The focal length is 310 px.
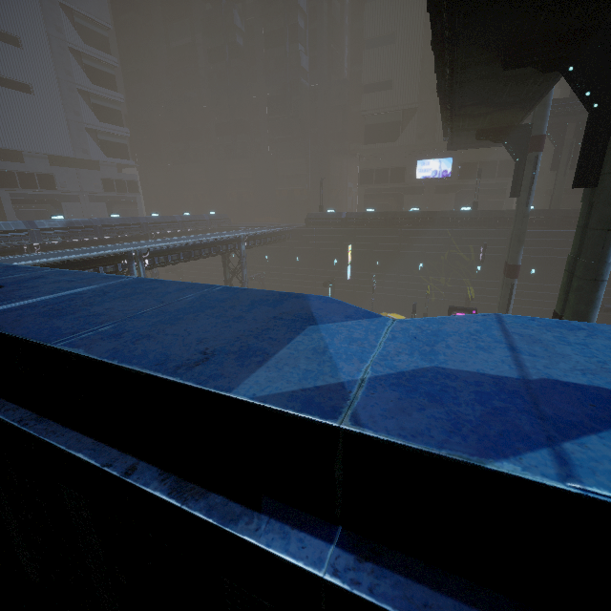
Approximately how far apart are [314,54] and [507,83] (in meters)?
49.5

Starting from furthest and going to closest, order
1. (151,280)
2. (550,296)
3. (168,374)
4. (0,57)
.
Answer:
(0,57)
(550,296)
(151,280)
(168,374)

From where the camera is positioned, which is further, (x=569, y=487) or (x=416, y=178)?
(x=416, y=178)

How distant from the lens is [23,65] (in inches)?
1827

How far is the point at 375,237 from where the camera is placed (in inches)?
1618

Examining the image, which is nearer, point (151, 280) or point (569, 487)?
point (569, 487)

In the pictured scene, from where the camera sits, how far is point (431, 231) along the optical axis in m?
38.1

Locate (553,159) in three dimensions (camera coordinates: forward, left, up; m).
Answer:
(34.41, -27.90, 16.40)

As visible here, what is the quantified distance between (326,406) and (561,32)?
15.7 m

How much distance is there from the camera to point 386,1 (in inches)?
1796

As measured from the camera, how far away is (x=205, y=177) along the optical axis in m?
66.6

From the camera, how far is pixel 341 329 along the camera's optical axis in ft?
4.83

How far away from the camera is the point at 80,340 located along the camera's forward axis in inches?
55.6

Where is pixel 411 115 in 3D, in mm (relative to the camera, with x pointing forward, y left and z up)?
(48750, -16986, 30393)

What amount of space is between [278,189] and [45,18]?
4380cm

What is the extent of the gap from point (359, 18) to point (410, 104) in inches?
686

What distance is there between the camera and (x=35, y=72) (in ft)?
157

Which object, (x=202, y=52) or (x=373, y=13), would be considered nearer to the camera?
(x=373, y=13)

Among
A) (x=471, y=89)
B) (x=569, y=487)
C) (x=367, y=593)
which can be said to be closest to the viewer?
(x=569, y=487)

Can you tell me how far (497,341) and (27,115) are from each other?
70360 millimetres

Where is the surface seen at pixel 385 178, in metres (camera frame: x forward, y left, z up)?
(52.62, -13.73, 21.95)

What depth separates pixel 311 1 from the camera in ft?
163

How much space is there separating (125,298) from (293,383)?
162cm
